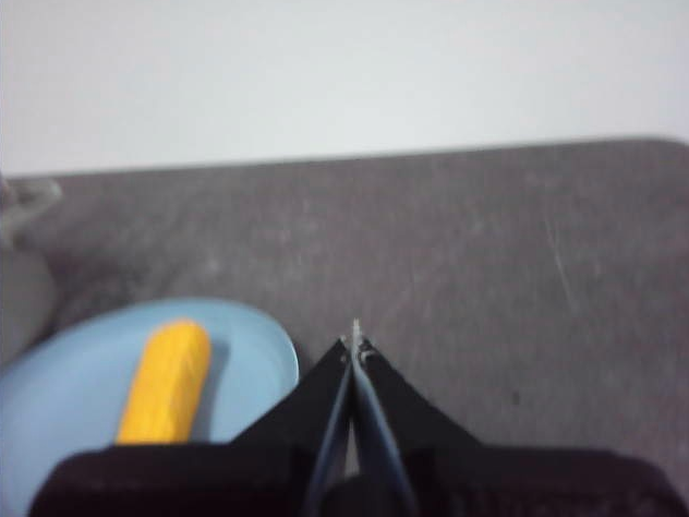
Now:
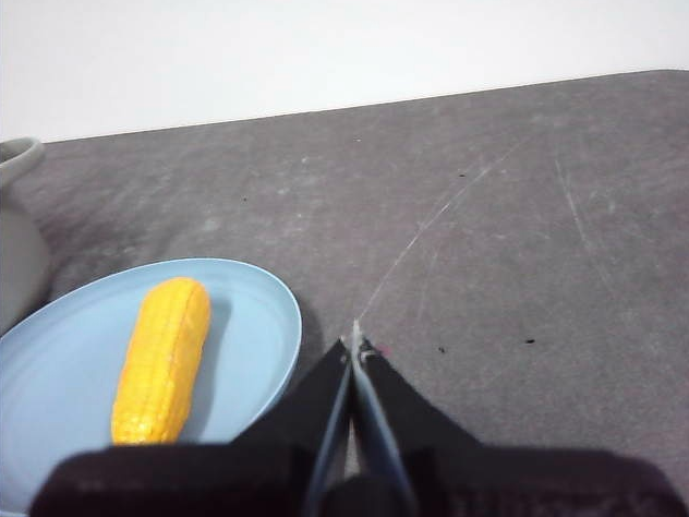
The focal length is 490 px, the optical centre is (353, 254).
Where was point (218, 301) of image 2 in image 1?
[218, 344]
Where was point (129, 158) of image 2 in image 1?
[136, 195]
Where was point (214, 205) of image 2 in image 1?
[217, 246]
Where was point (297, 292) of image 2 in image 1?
[295, 336]
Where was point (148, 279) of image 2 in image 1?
[151, 318]
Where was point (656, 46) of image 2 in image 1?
[644, 114]
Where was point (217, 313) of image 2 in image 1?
[217, 356]
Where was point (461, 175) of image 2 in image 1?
[456, 229]
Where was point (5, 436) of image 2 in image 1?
[6, 468]
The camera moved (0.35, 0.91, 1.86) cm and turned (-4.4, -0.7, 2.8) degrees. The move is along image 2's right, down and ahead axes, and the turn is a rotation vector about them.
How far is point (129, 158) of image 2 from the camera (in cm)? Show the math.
Same point in image 1: (136, 195)
Lens distortion: small
Without the rotation = (136, 195) rotated by (4.4, 0.7, -2.8) degrees = (137, 167)
Parallax in y = 167 - 158 = 9 px, too small to triangulate
Depth ≈ 66.8 cm
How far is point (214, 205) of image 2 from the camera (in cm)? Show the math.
Same point in image 1: (217, 246)
Lens distortion: small
Without the rotation = (217, 246) rotated by (4.4, 0.7, -2.8) degrees = (222, 215)
Parallax in y = 215 - 205 = 10 px
Pixels from centre = 215 - 254 = -39 px
Depth = (focal length * move down - pixels from centre * move ahead) / parallax = (490 * 0.91 - (-39) * 1.86) / 10 = (445.9 - (-72.54)) / 10 = 518.44 / 10 = 51.8 cm
